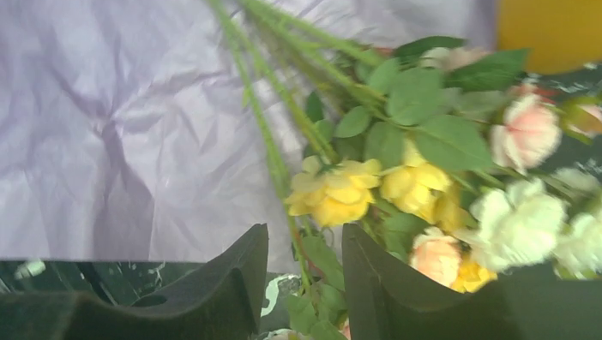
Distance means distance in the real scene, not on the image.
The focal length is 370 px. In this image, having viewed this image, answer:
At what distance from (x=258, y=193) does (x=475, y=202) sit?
0.565 ft

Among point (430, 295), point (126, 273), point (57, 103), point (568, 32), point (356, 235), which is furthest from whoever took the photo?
point (126, 273)

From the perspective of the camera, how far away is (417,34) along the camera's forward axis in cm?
31.2

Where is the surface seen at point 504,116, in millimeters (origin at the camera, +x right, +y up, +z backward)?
(136, 36, -246)

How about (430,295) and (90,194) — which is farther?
(90,194)

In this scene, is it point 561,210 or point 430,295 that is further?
point 561,210

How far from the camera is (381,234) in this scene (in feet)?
0.932

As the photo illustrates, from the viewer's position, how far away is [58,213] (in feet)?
0.899

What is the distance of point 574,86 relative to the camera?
314 mm

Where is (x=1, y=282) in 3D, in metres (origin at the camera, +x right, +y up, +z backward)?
(-0.268, -0.101, -0.332)

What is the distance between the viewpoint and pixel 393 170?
0.848ft

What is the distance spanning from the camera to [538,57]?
0.270 m

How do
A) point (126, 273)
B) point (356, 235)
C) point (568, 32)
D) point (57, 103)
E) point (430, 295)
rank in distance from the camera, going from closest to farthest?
point (430, 295), point (356, 235), point (568, 32), point (57, 103), point (126, 273)

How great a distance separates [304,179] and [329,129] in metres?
0.051

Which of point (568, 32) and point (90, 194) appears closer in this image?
point (568, 32)

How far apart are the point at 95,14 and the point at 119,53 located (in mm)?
37

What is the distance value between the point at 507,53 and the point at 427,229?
0.130m

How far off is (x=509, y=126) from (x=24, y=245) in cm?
35.1

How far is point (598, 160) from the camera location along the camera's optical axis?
0.320 metres

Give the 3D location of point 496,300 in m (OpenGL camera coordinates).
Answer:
(0.018, -0.012, -0.033)

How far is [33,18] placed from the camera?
0.307 meters

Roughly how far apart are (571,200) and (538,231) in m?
0.031

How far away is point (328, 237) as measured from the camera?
0.306 meters
